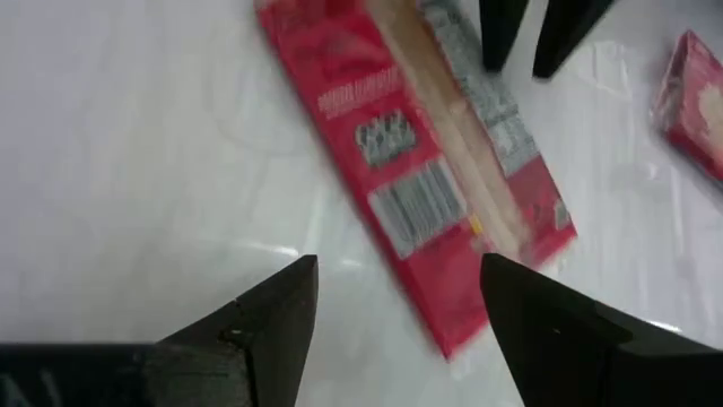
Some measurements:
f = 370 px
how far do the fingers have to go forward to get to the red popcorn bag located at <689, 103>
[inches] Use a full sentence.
Along the tool axis, the red popcorn bag located at <689, 103> sits beyond the tool tip by 7.7 in.
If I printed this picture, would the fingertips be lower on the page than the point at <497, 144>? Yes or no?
Yes.
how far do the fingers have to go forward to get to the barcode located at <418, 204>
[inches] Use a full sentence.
Along the tool axis, the barcode located at <418, 204> sits beyond the tool tip by 1.8 in.
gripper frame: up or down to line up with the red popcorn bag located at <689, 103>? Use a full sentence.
In gripper coordinates, pointing straight at the red popcorn bag located at <689, 103> requires the gripper to move up.
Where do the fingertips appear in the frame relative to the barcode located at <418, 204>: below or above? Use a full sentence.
In the frame, the fingertips are below the barcode located at <418, 204>.
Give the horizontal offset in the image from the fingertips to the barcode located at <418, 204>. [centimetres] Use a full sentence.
I need to move sideways to line up with the barcode located at <418, 204>, and the move is 1.2 cm to the right.
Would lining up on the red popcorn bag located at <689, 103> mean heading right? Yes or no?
Yes.
